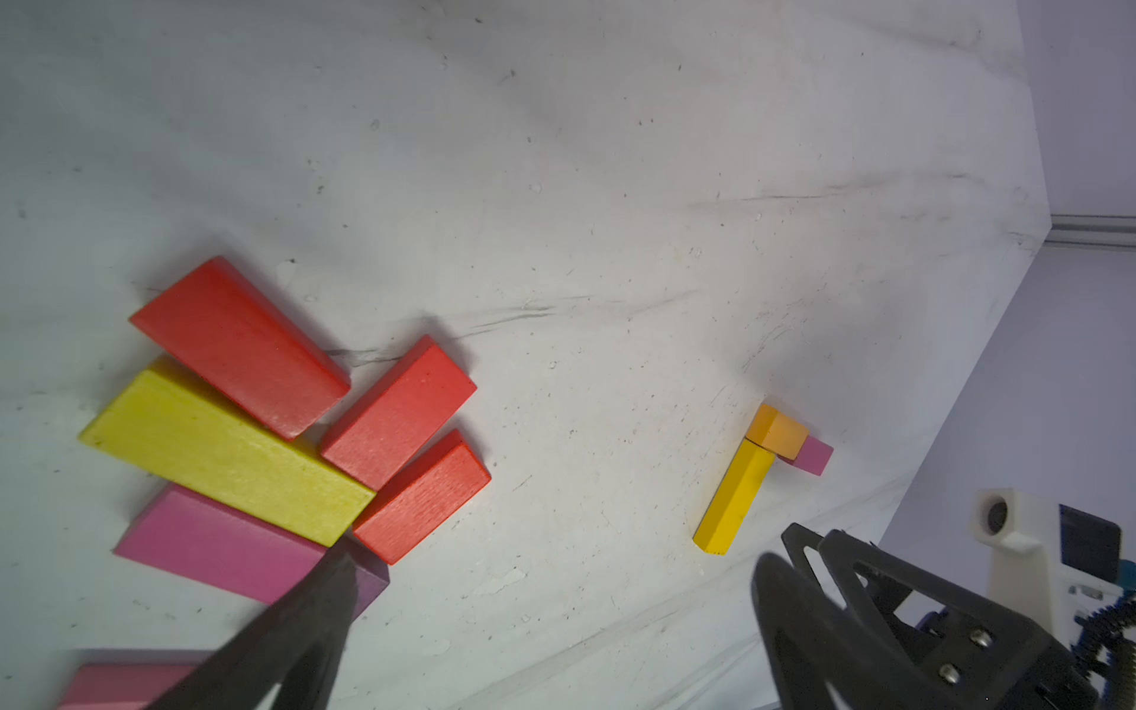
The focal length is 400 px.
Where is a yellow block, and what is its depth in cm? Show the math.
Location: (171, 425)
Edge pixels: (212, 497), (249, 416)
Apparent size = √((249 − 212)² + (497 − 416)²) = 89 px
Real size ≈ 3.1 cm
Depth = focal length × real size ÷ apparent size = 400 × 3.1 ÷ 89 = 13.9 cm
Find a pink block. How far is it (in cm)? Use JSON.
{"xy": [814, 454], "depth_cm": 36.0}
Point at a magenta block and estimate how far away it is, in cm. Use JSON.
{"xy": [195, 538], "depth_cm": 14.4}
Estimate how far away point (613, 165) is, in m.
0.20
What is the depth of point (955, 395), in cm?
54.4
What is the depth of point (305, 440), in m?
0.16
